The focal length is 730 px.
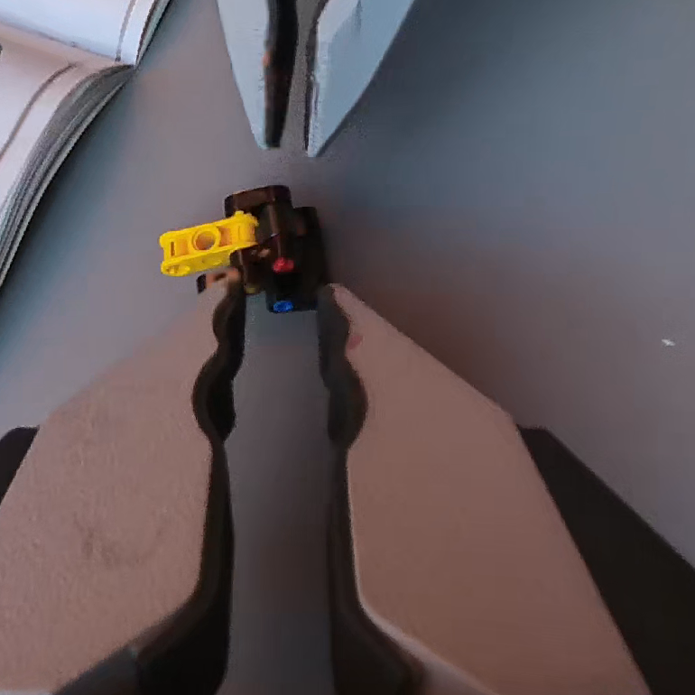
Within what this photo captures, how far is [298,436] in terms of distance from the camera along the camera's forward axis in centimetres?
16.4

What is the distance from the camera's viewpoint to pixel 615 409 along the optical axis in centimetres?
17.5

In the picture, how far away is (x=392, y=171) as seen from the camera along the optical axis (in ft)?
0.63

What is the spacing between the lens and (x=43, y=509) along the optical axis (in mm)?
80

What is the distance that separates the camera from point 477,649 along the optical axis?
69 mm

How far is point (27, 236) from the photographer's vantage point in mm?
175

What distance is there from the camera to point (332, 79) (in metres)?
0.15

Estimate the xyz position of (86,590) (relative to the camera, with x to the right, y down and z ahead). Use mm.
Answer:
(-27, 25, 71)

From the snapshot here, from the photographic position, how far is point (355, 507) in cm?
8.3

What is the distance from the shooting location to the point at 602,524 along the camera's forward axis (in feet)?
0.27
